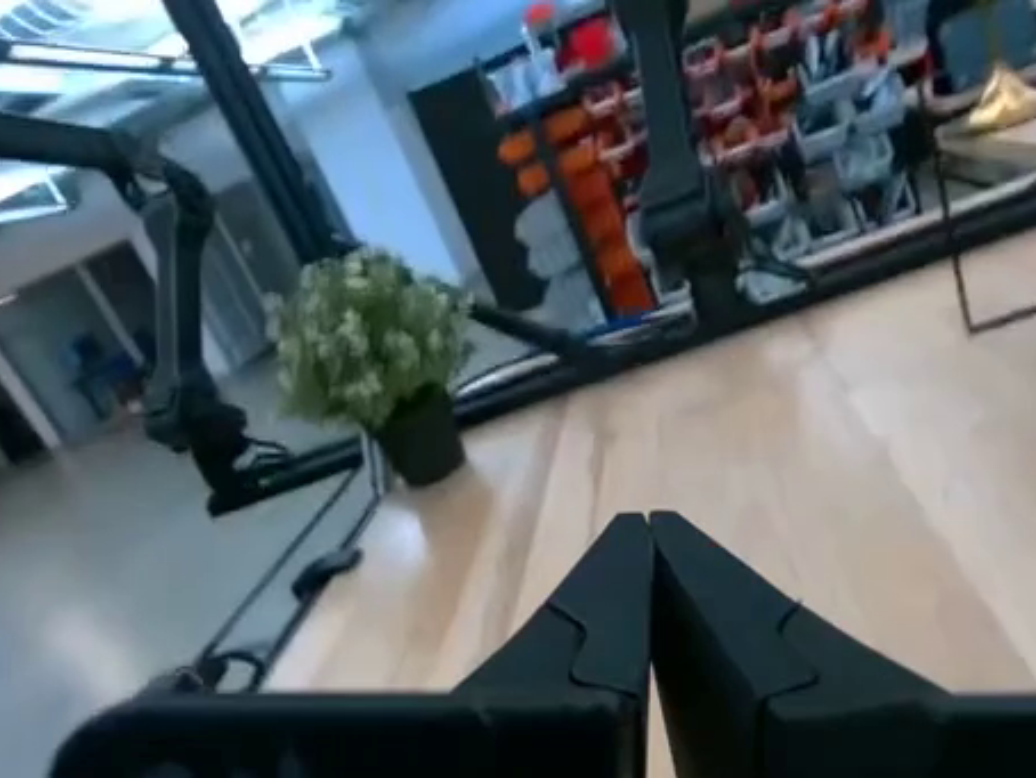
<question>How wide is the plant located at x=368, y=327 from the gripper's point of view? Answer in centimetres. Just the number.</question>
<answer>16</answer>
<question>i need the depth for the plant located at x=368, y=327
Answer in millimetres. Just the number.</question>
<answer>615</answer>
